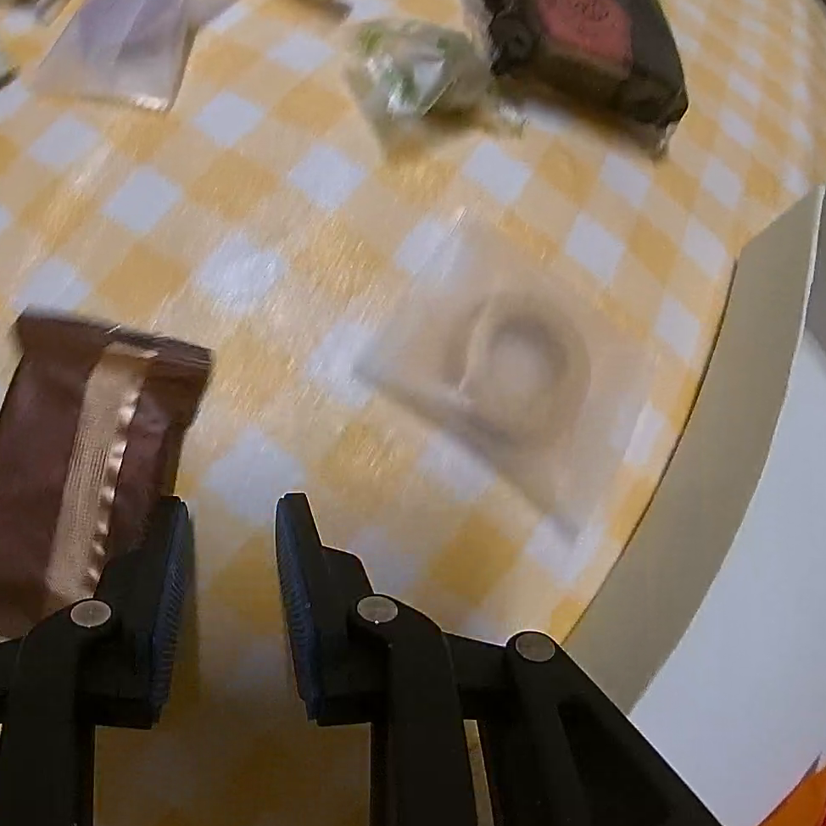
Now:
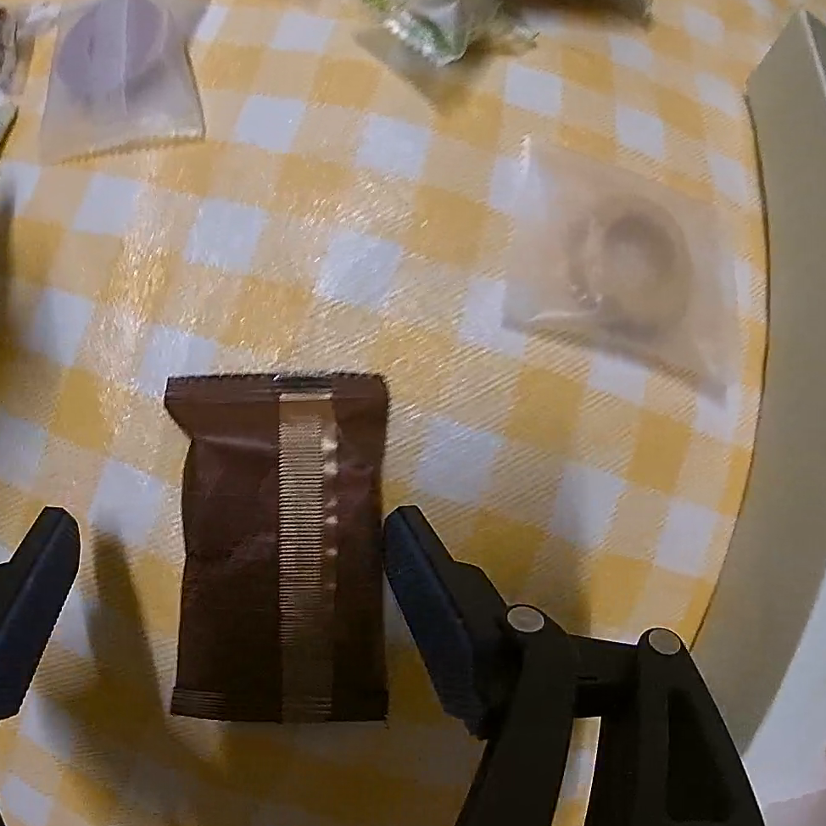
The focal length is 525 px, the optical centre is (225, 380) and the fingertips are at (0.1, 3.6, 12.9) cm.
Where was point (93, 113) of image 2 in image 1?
[87, 61]
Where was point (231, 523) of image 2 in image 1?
[32, 443]
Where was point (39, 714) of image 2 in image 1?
out of view
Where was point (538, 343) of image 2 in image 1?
[382, 402]
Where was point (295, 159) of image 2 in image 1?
[233, 157]
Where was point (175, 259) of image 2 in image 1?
[92, 206]
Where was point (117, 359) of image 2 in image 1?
[8, 272]
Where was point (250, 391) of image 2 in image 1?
[87, 331]
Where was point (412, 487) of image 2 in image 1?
[202, 483]
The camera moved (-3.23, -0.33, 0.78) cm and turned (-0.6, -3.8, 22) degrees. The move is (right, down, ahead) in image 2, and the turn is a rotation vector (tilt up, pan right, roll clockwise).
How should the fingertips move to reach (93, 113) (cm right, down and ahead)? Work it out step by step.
In image 1: (87, 61)
Lens distortion: too large to triangulate
Depth by eye ≈ 14.7 cm
Right of the camera ≈ -4.2 cm
Down from the camera ≈ -8.5 cm
Offset = (right, down, depth) - fingertips = (-4.2, -8.5, 14.7) - (0.1, 3.6, 12.9) = (-4.3, -12.1, 1.8) cm
Between the fingers? no
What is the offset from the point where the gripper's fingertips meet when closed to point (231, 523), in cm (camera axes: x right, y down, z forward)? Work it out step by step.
In image 1: (32, 443)
Lens distortion: small
Corrected for the turn = (32, 443) rotated by (0.6, 3.8, -22) degrees = (106, 496)
Shift in x = 106 - 231 = -125 px
Pixels from centre = 106 - 225 = -119 px
Depth = (focal length * move right - pixels from centre * move ahead) / shift = (525 * (-3.23) - (-119) * 0.78) / (-125) = (-1695.75 - (-92.82)) / (-125) = -1602.93 / (-125) = 12.8 cm
Right of the camera = (x - centre x) * depth / focal length = (231 - 225) * 12.8 / 525 = 0.1 cm
Down from the camera = (y - centre y) * depth / focal length = (523 - 380) * 12.8 / 525 = 3.5 cm
Offset = (right, down, depth) - fingertips = (0.1, 3.5, 12.8) - (0.1, 3.6, 12.9) = (0.0, -0.1, -0.1) cm
Between the fingers? yes
